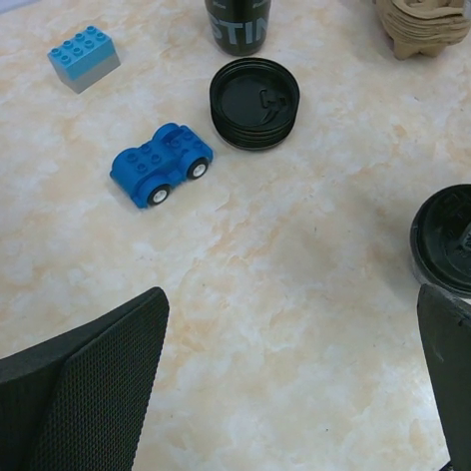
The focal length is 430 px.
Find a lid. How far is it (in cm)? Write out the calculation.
Position in the image: (254, 90)
Endpoints: (254, 58), (254, 149)
Apparent span = 149 - 58 = 91 px
Physical span ≈ 10.0 cm
Depth = focal length · physical span / apparent span = 430 · 10.0 / 91 = 47.3 cm
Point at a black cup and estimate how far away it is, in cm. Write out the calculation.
Position in the image: (242, 20)
Endpoints: (213, 28), (266, 28)
Apparent span = 266 - 213 = 53 px
Physical span ≈ 6.2 cm
Depth = focal length · physical span / apparent span = 430 · 6.2 / 53 = 50.3 cm
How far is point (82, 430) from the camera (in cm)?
8.8
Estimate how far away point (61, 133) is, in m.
0.468
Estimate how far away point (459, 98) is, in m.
0.525
